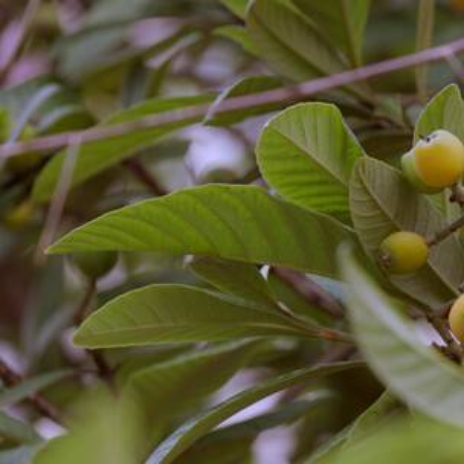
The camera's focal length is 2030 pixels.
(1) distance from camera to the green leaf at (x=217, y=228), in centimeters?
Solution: 96.1 cm
